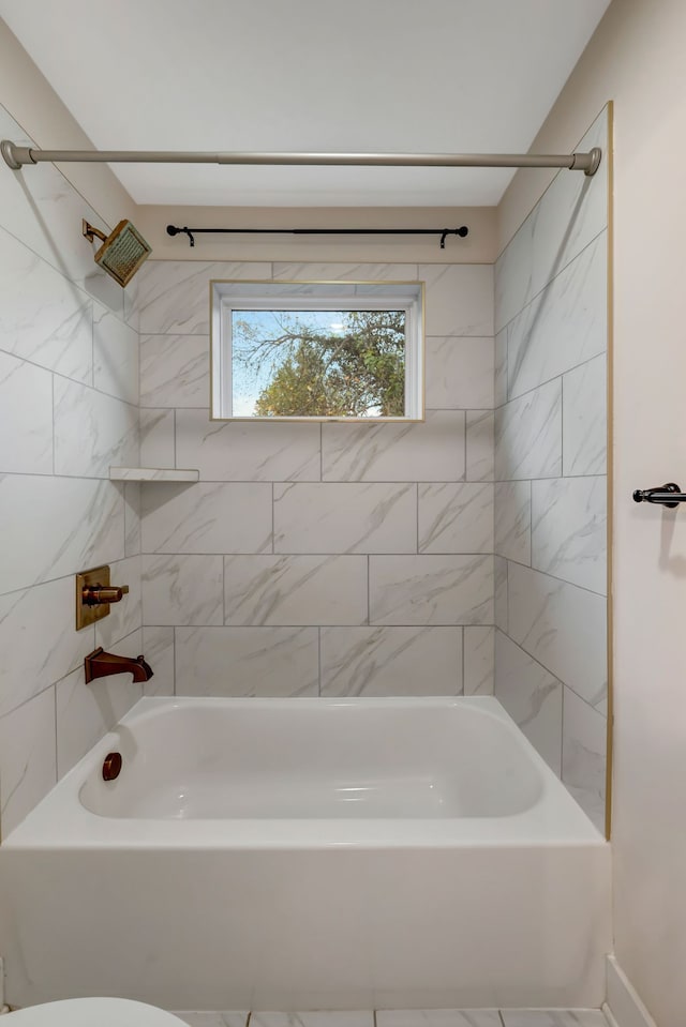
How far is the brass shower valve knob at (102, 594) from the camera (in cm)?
162.6
